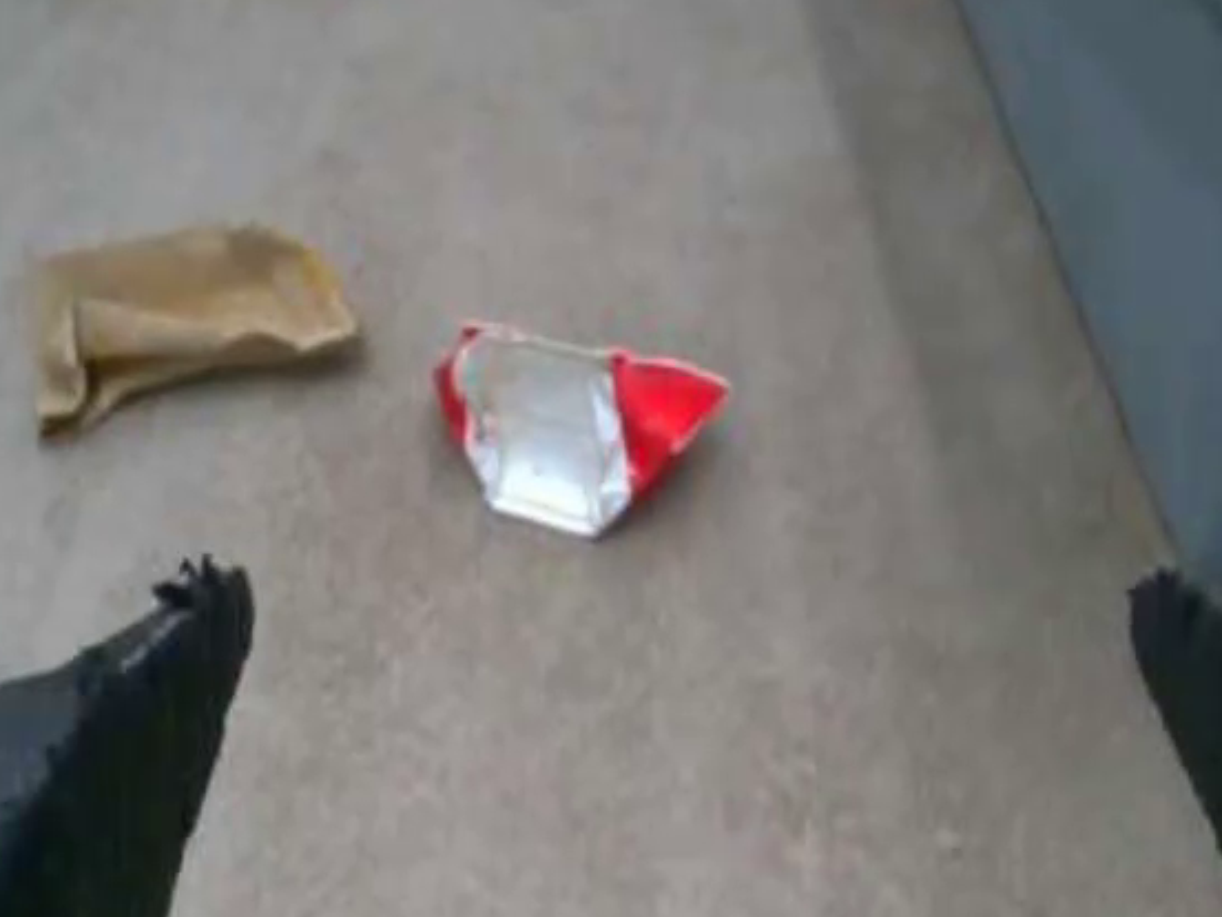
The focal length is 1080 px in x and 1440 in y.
The red-and-white carton seen at <574, 419> sits 21.5 inches from the camera.
The estimate for the length of the crumpled brown paper bag seen at <175, 317> is 6.5 inches.
The crumpled brown paper bag seen at <175, 317> is at a depth of 23.7 inches.
